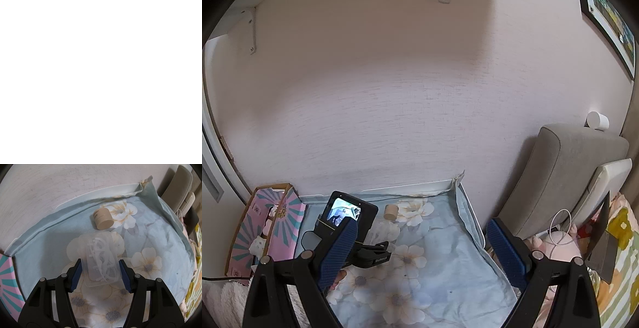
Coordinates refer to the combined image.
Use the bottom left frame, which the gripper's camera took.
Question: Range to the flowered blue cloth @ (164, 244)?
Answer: roughly 5.7 in

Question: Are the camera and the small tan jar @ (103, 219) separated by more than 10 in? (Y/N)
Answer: N

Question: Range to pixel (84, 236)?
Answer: roughly 5.4 in

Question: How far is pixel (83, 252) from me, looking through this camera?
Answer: roughly 4.9 in

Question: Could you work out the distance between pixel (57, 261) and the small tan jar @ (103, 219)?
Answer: roughly 4.7 in

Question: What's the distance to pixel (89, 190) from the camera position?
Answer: roughly 6.1 in

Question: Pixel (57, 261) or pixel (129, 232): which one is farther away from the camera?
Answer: pixel (129, 232)

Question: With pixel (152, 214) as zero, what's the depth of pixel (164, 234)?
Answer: roughly -0.9 in

